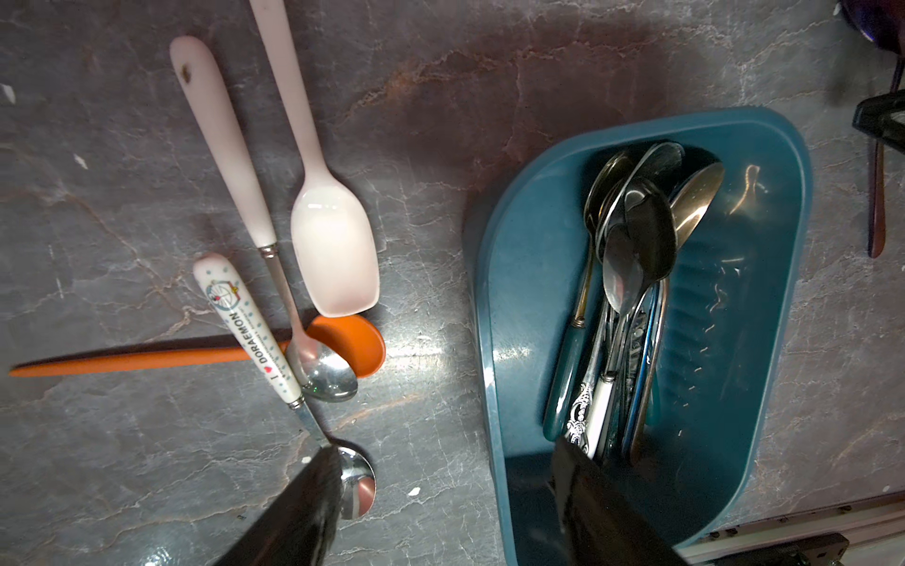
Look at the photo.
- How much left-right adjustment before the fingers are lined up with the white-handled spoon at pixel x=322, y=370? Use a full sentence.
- Measured sideways from the fingers, the position of the white-handled spoon at pixel x=322, y=370 is 6.9 centimeters to the left.
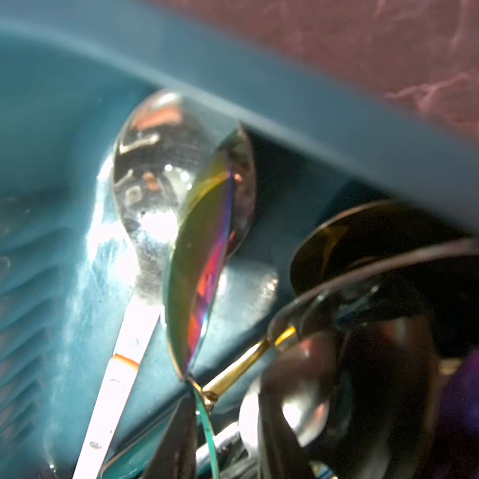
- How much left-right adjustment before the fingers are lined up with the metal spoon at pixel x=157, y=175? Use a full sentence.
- Measured sideways from the fingers, the position of the metal spoon at pixel x=157, y=175 is 1.9 centimeters to the left.
